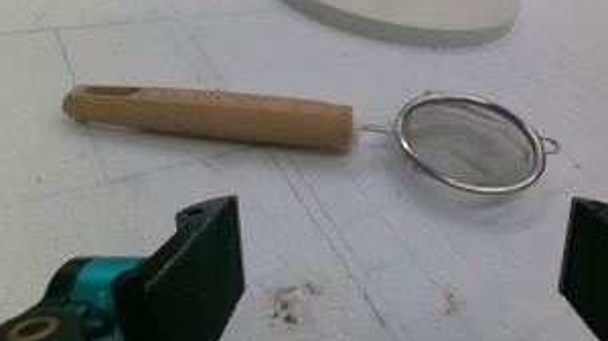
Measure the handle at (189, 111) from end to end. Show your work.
Real span ≈ 12.2 cm
Endpoints: (63, 100), (356, 127)
Span in pixels = √((356 - 63)² + (127 - 100)²) = 294 px
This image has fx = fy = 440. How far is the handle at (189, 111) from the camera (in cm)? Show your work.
Distance = focal length × real span / span in pixels = 440 × 12.2 / 294 = 18.3 cm
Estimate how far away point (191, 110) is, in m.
0.18
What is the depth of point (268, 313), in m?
0.14
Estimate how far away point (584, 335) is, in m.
0.16
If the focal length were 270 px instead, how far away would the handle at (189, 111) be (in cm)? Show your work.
Distance = focal length × real span / span in pixels = 270 × 12.2 / 294 = 11.2 cm
